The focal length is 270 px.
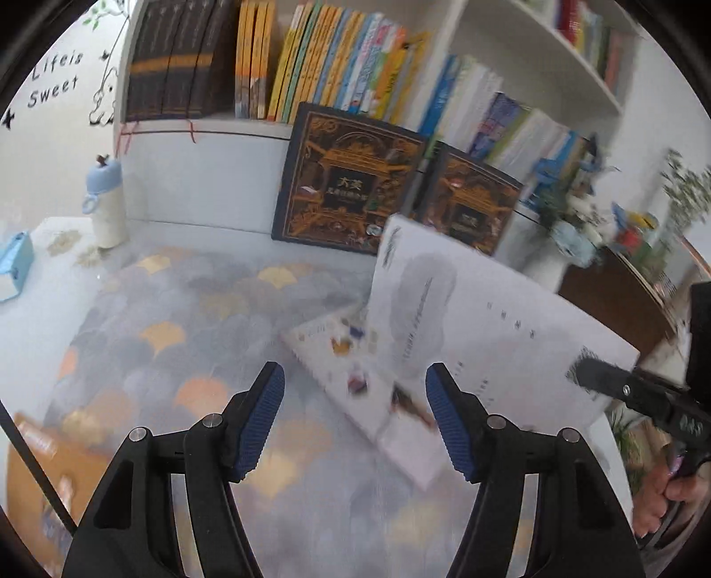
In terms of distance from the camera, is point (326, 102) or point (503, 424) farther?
point (326, 102)

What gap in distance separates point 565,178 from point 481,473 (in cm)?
69.5

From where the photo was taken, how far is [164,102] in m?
0.279

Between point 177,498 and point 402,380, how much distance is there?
26.4 centimetres

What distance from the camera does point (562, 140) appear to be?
41.1 centimetres

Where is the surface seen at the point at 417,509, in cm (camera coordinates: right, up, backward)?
(6.2, -20.5, -19.7)

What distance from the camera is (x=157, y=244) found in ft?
1.177

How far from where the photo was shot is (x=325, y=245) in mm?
482

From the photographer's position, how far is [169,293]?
30.0cm

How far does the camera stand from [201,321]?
28.6cm

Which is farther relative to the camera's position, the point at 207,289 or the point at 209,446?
the point at 207,289

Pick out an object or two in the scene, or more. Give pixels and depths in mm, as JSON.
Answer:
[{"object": "bookshelf", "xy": [212, 177], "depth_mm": 383}, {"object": "bench", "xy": [147, 311], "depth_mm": 266}]

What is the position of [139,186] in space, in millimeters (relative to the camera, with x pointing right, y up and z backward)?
(-390, 199, -354)

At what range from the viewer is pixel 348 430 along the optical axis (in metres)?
0.246

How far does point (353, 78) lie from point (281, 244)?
0.313m

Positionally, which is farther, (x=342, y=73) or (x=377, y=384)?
(x=342, y=73)

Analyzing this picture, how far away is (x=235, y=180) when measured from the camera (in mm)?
395

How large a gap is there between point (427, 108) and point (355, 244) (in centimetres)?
28.0
